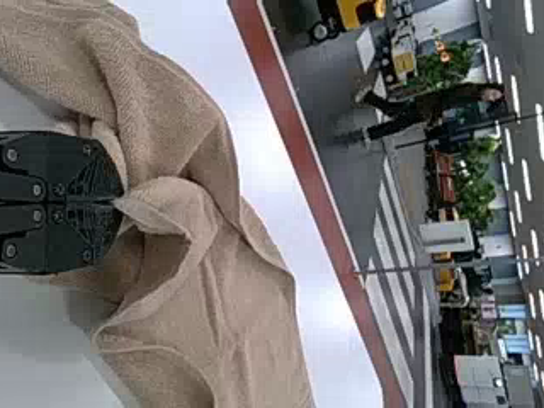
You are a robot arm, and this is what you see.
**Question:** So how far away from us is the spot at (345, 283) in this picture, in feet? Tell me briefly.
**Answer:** Depth: 11.1 ft.

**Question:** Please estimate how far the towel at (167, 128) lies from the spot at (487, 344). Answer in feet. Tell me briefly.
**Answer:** Around 33.0 ft, point to point.

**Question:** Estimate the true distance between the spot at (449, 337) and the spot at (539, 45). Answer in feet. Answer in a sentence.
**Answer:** I get 19.4 ft.

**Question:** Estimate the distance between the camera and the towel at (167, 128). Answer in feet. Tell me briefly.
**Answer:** Maybe 1.0 ft.

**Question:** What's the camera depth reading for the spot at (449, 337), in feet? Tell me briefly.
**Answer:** Approximately 26.9 ft.

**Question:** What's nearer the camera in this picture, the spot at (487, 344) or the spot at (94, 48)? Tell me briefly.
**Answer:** The spot at (94, 48), I think.

